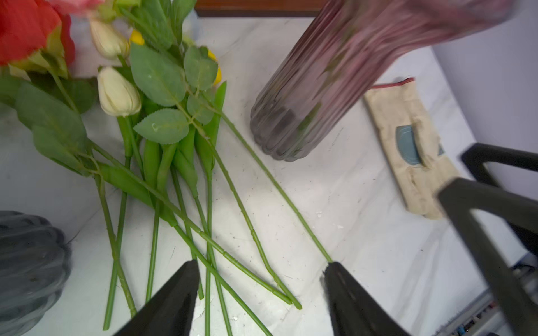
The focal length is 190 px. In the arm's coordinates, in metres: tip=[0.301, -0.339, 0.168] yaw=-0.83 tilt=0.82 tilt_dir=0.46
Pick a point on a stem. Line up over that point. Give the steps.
Stem: at (127, 158)
Going straight down, the gripper lands at: (230, 248)
Error right in the picture: about -0.122 m
Error up in the picture: about 0.093 m
Picture right, in the arm's axes = (cos(yaw), sin(yaw)) = (cos(-0.83), sin(-0.83)) = (0.675, -0.738)
Picture up, in the arm's axes = (-sin(yaw), cos(yaw)) = (0.738, 0.675)
Move = error right * picture right + error up * picture up = -0.122 * (0.675, -0.738) + 0.093 * (0.738, 0.675) = (-0.014, 0.153) m
Target = tip + move = (0.301, -0.339) + (-0.014, 0.153) = (0.287, -0.186) m
Length of the move = sqrt((-0.014)^2 + 0.153^2) = 0.154 m
Lined up before the move (within 0.02 m)? 0.154 >= 0.02, so no
